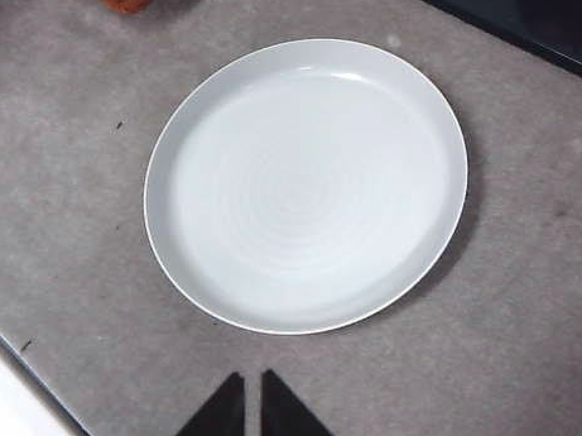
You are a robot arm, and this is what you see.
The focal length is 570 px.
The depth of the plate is 33.8 cm.
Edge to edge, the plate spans 18.5 cm.
